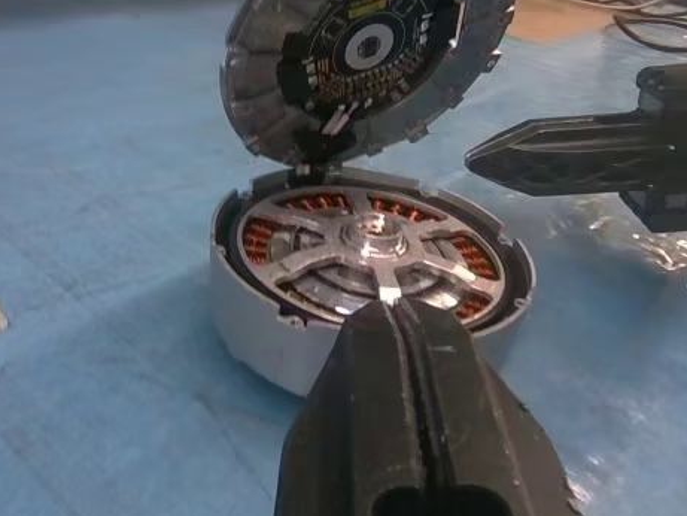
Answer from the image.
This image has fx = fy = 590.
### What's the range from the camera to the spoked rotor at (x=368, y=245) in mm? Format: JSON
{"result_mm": 169}

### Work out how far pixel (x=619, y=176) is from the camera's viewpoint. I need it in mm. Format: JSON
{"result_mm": 232}

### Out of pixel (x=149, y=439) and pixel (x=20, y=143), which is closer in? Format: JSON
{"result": "pixel (x=149, y=439)"}

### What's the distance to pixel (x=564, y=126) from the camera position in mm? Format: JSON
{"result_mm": 237}

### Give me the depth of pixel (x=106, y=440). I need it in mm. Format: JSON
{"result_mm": 137}

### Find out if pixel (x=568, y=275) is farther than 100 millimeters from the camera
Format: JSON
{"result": true}

